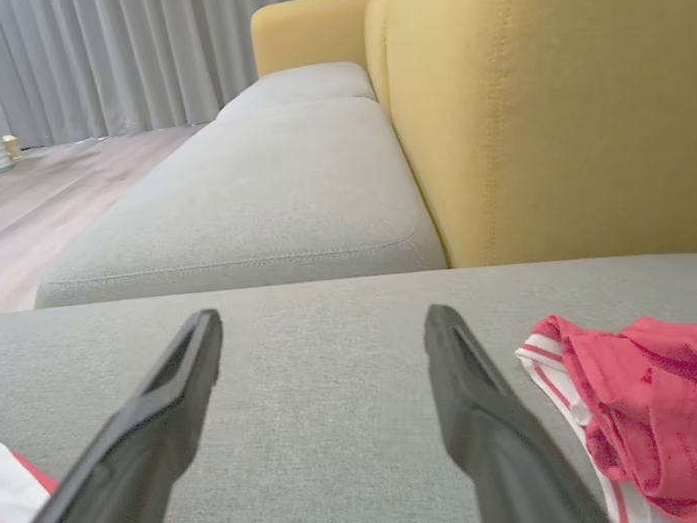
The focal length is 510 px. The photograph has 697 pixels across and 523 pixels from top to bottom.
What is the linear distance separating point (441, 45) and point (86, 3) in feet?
12.098

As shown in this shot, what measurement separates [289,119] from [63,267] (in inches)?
28.57

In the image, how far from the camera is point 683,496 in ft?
0.675

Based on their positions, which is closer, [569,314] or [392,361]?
[392,361]

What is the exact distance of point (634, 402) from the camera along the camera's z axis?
0.744 ft

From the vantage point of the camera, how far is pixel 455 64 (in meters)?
0.580

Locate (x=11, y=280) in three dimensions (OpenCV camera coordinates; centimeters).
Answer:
(-106.6, 6.0, 151.3)

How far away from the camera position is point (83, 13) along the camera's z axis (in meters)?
3.426

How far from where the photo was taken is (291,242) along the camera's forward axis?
0.643 metres

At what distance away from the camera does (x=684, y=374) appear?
232 millimetres

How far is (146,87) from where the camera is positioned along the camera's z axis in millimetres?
3646

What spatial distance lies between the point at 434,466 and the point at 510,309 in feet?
0.549

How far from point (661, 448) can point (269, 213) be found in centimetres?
56.1

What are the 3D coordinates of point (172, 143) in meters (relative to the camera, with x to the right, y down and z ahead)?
(-1.133, -0.755, 3.191)

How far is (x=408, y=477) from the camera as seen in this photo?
0.817 ft

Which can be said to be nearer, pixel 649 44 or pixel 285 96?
pixel 649 44

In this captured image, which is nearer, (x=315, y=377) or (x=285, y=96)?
(x=315, y=377)
